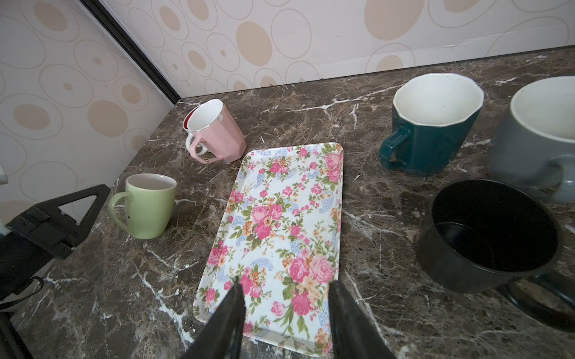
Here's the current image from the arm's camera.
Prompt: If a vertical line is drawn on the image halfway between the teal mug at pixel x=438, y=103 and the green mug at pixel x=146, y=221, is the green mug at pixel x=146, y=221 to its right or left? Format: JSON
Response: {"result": "left"}

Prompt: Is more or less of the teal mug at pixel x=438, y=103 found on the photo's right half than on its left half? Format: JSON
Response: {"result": "more"}

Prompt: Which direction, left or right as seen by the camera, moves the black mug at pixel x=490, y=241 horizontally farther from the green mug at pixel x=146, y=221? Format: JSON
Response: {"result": "right"}

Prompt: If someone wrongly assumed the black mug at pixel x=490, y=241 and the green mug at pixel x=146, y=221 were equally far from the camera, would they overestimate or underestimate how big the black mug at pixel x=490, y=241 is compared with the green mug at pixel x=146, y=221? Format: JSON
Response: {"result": "overestimate"}

